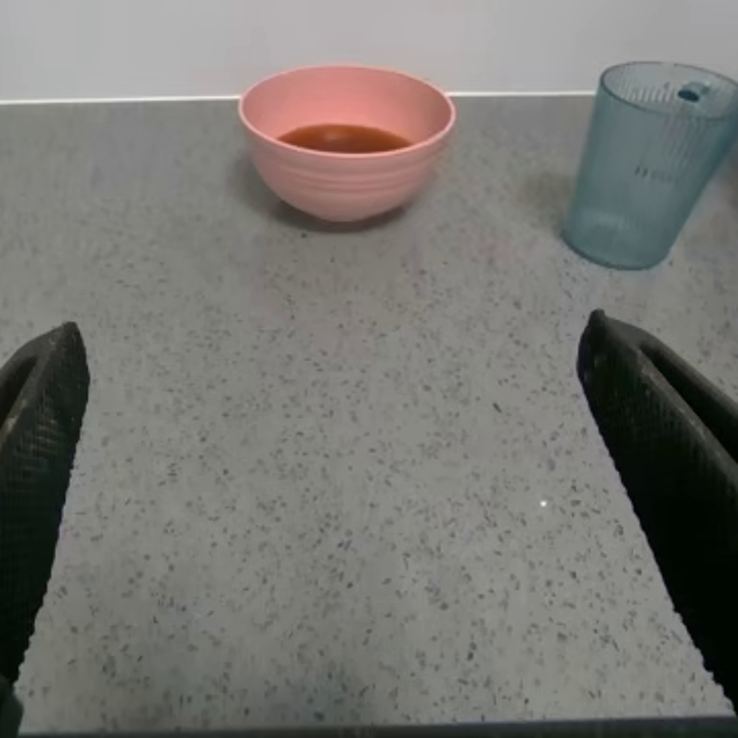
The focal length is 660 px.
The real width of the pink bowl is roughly 123mm.
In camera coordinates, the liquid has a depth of 515mm.
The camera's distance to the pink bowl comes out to 423mm.
